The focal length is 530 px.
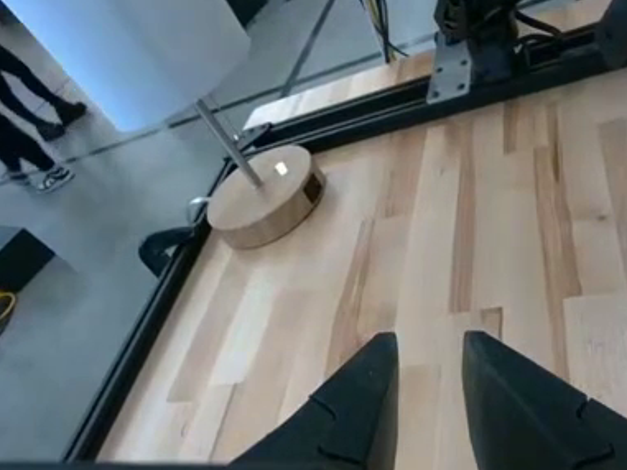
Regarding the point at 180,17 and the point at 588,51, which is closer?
the point at 180,17

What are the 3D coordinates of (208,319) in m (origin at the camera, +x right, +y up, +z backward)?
(-0.103, -0.086, -0.550)

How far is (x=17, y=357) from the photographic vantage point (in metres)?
2.71

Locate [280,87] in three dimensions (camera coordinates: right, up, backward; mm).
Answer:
(-197, 943, -3523)

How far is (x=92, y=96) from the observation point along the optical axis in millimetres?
507

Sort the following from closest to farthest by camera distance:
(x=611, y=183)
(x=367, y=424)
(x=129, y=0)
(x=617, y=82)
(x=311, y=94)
(x=367, y=424) < (x=611, y=183) < (x=129, y=0) < (x=617, y=82) < (x=311, y=94)

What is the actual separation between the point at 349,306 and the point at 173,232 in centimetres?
27.9

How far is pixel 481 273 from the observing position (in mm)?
413

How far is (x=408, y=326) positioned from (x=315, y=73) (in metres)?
3.22

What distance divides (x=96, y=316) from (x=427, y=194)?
241.3 cm

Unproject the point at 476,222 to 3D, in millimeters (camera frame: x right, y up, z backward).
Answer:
(144, 11, -457)

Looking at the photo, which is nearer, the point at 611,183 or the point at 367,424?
the point at 367,424

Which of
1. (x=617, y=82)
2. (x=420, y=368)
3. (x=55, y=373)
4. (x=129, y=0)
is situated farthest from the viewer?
(x=55, y=373)

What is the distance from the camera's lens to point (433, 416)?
34.9 centimetres

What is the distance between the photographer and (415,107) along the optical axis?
60.6cm

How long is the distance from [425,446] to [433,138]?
35.0 centimetres

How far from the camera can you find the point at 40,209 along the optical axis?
399.8 centimetres

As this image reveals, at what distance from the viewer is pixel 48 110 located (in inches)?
191.88

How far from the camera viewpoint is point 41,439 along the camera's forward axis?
7.125ft

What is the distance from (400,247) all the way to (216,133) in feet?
0.77

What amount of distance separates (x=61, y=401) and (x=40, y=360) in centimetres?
38.5

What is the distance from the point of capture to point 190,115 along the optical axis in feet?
12.88

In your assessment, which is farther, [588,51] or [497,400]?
[588,51]
